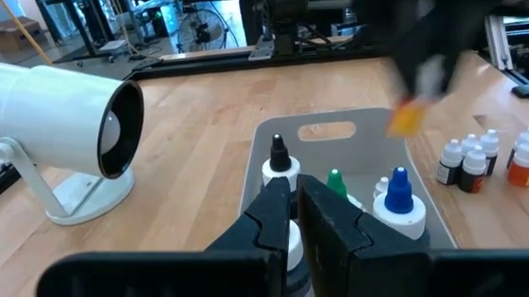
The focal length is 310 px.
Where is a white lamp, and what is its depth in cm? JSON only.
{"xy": [57, 117], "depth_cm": 28.1}
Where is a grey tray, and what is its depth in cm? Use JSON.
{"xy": [365, 154], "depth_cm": 32.7}
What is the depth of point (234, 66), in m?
0.696
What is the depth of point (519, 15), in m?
0.222
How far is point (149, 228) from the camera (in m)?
0.322
